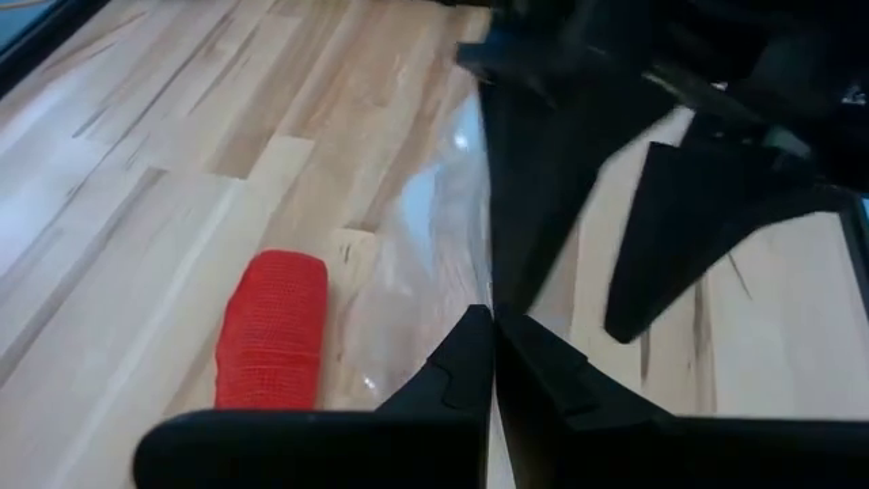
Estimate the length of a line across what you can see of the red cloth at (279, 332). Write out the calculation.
True size ≈ 6.0 cm
Opposite edges: (223, 326), (321, 338)
Apparent size = √((321 − 223)² + (338 − 326)²) = 99 px
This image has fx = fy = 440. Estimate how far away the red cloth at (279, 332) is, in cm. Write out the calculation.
Distance from the camera = focal length × true size ÷ apparent size = 440 × 6.0 ÷ 99 = 26.7 cm
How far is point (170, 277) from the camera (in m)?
0.316
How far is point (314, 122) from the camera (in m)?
0.394
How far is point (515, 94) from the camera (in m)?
0.122
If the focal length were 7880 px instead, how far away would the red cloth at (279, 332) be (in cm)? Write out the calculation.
Distance from the camera = focal length × true size ÷ apparent size = 7880 × 6.0 ÷ 99 = 477.6 cm
